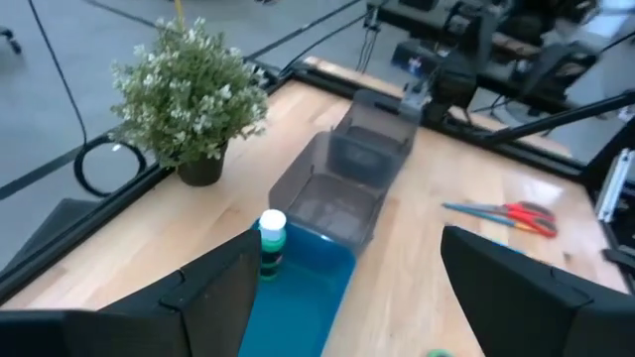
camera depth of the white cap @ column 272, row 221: 337 millimetres
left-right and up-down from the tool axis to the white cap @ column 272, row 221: left: 61 millimetres / down: 99 millimetres
